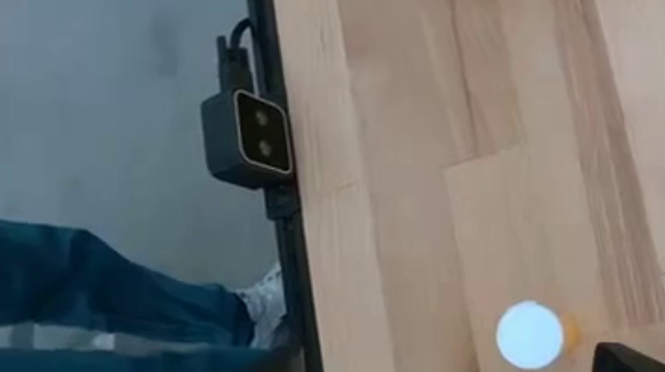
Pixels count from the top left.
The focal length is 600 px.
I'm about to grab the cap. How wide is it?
2.7 cm
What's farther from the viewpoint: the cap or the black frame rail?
the black frame rail
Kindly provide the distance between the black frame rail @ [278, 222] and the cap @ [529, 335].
18.9 cm
